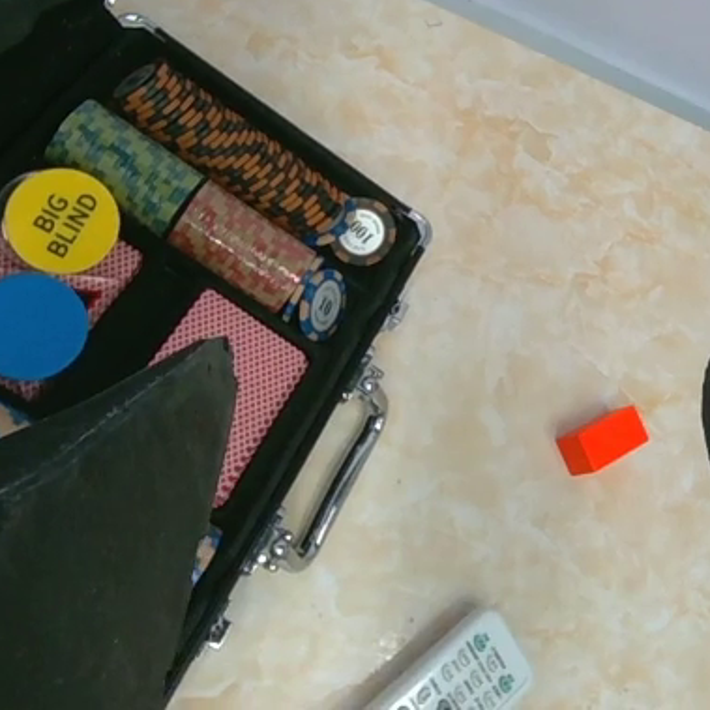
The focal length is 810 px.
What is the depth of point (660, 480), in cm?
53.7
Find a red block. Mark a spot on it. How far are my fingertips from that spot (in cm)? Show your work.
Where the fingertips would meet: at (461, 366), depth ≈ 14.9 cm
Red block: at (604, 439), depth ≈ 49.6 cm
Ahead = object depth − fingertip depth = 49.6 − 14.9 = 34.7 cm
Right of the fingertips ≈ 8.8 cm
Down from the fingertips ≈ 9.0 cm
Total distance = √(ahead² + right² + down²) = √(34.7² + 8.8² + 9.0²) = 36.9 cm
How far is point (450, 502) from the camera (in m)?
0.46
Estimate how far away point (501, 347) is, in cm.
51.4
